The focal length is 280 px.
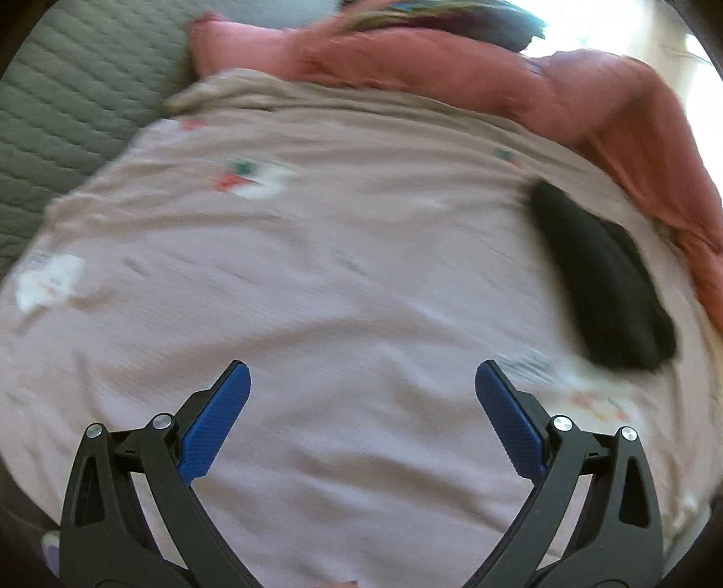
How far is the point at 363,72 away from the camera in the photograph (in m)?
0.411

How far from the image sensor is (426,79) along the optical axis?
1.363 feet

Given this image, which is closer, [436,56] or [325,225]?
[325,225]

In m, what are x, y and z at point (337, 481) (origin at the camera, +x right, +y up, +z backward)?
(-0.012, -0.099, -0.117)

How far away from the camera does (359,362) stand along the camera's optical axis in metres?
0.167

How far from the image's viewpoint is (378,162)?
13.03 inches

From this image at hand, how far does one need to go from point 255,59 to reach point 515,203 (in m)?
0.614

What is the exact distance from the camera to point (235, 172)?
0.953 ft

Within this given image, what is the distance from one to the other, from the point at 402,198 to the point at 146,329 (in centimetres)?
27.7

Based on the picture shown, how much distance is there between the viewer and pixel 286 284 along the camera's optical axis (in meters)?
0.205

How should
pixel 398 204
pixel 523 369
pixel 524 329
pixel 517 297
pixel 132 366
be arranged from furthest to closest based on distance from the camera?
pixel 398 204 → pixel 517 297 → pixel 524 329 → pixel 523 369 → pixel 132 366

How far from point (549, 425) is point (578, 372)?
172mm

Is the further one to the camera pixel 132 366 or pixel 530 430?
pixel 132 366

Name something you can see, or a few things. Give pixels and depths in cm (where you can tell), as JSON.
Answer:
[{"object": "coral cloth", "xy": [451, 67], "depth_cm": 39.6}, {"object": "black folded garment", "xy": [601, 275]}, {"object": "pink sheet", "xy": [316, 280], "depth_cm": 21.3}]

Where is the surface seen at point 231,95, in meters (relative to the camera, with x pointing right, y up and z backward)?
(-0.260, 0.387, -0.414)

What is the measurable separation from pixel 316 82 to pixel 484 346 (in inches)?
21.54

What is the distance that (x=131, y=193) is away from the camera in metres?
0.252

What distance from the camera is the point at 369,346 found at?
0.574ft
